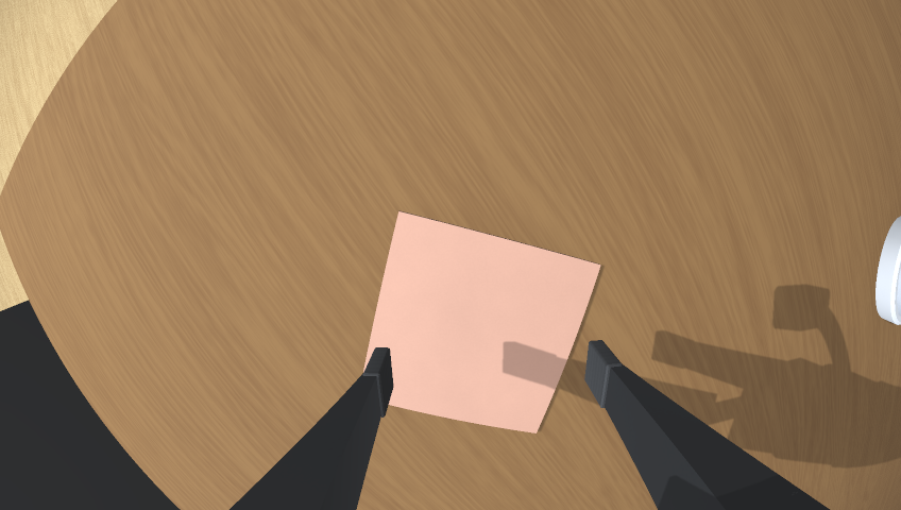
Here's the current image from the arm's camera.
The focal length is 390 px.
<question>Compute the distance along the gripper's forward axis from the finger tips to the tile. Tell me briefly.</question>
<answer>Roughly 46 millimetres.</answer>
<question>Let me know the depth of the spot at (x=366, y=276). Tell me briefly.</question>
<answer>171 millimetres from the camera.</answer>
<question>Along the gripper's pointing direction, how far is the fingertip plane from the spot at (x=823, y=220)? Tell me briefly.</question>
<answer>Around 54 millimetres to go.</answer>
<question>in my own camera frame should I move up or down so I'm pointing straight at the spot at (x=366, y=276)
Answer in a sentence.</question>
<answer>Move the hand up.</answer>
<question>What advance is still needed to bring the fingertips level with the spot at (x=241, y=359)? Tell me briefly.</question>
<answer>45 millimetres in the pointing direction.</answer>
<question>From the wrist camera, does the spot at (x=823, y=220) show up left or right of the gripper? Answer in a sentence.</question>
<answer>That's right.</answer>
<question>How should I move, left or right, to get my gripper in line with the spot at (x=241, y=359)? Tell me briefly.</question>
<answer>Hmm, left.</answer>
